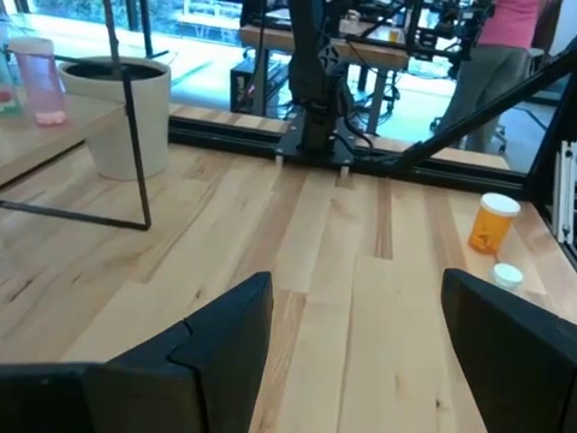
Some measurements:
Query: Pulled directly away from the camera, would the white cap located at (498,203) lead the way ahead of the small pink bottle located at (33,48)?
Result: yes
Query: In normalised coordinates running from -1 at the right edge to +1 at the left edge, is the white cap located at (498,203)'s horizontal coordinate positive or negative?
Result: negative
Query: Put a dot at the midpoint of the small pink bottle located at (33,48) and the white cap located at (498,203): is the small pink bottle located at (33,48) to the dot's right or left?
Result: left
Query: If a radar at the camera scanned the scene, which of the small pink bottle located at (33,48) or the white cap located at (498,203) would give the shorter echo delay?
Result: the small pink bottle
Query: Which direction, right or left, would you tug the small pink bottle located at (33,48) to get it nearer the middle of the image?
Result: right
Query: In a coordinate system for this image where y increases upward, would the white cap located at (498,203) get a higher y value than the small pink bottle located at (33,48)?
Result: no
